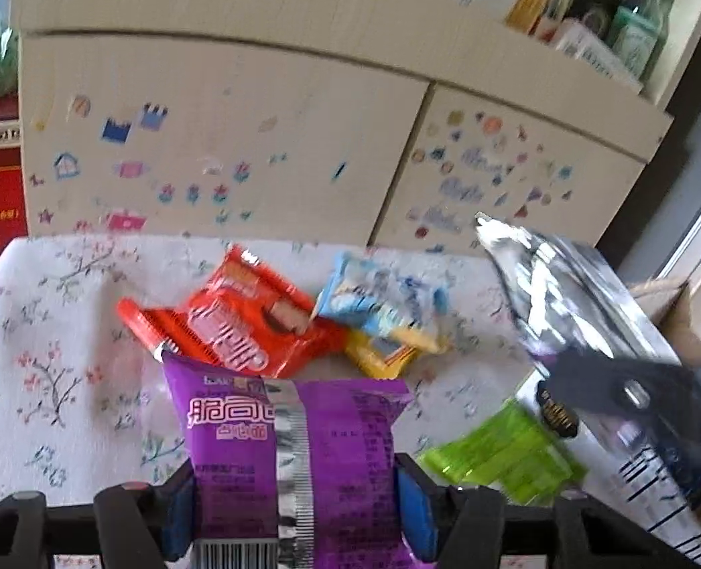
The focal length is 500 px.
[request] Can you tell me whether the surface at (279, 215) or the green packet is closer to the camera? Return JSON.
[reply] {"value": "green packet"}
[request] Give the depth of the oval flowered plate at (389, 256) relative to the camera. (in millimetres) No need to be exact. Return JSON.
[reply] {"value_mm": null}
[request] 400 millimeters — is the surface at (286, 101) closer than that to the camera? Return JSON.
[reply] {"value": true}
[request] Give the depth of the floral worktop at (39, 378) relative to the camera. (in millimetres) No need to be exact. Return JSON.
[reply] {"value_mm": 221}
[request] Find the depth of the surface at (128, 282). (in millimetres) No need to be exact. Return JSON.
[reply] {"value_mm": 299}
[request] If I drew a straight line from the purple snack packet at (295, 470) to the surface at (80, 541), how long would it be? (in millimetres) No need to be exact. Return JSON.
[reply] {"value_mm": 58}
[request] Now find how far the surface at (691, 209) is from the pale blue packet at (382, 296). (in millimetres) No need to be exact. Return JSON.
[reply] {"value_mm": 405}
